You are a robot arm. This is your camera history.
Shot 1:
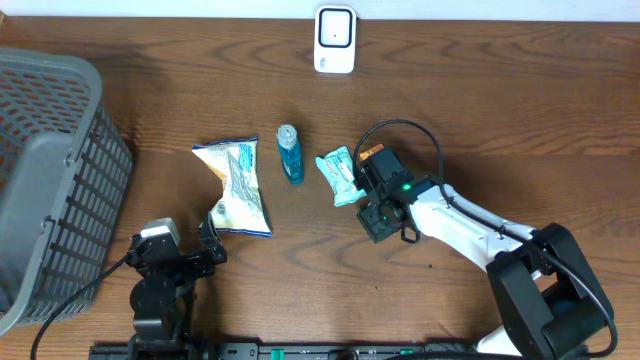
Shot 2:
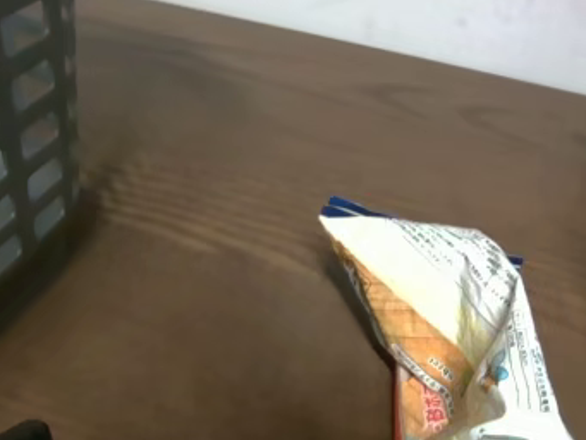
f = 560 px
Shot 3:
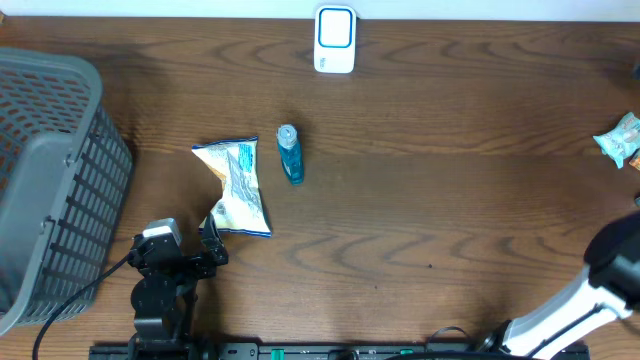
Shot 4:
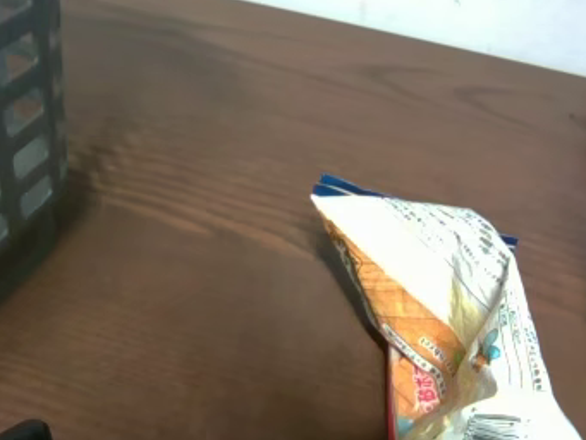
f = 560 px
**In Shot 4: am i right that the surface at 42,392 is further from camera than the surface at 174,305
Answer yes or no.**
no

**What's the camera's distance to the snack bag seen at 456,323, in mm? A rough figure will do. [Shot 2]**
It's 229 mm away.

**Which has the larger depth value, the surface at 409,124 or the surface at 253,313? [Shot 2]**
The surface at 409,124 is further away.

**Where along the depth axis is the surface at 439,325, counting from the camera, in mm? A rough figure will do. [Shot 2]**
Close to 233 mm.

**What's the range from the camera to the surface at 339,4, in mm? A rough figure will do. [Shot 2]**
Roughly 578 mm.

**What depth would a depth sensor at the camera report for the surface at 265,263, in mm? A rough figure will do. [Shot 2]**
Looks like 326 mm.

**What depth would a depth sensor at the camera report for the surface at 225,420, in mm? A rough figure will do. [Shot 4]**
It's roughly 241 mm from the lens.

